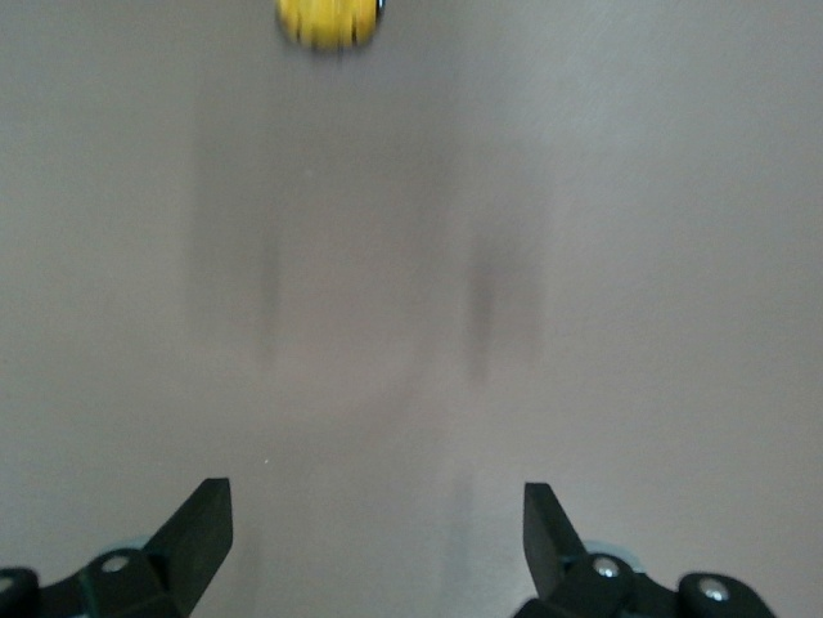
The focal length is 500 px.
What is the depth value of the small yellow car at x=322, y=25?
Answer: Close to 22.5 cm.
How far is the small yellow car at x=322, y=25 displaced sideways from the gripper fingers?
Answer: Maybe 3.1 cm to the left.
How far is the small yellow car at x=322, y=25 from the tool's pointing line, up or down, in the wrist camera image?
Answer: Should be 18.1 cm up.
